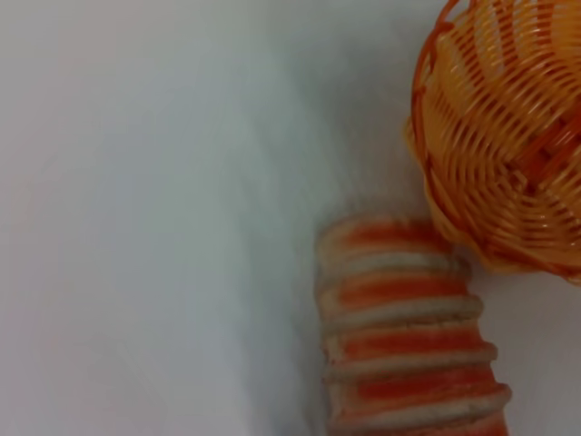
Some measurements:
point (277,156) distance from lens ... 0.245 metres
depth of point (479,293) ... 0.236 metres
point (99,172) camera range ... 0.230 metres
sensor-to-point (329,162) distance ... 0.248 metres
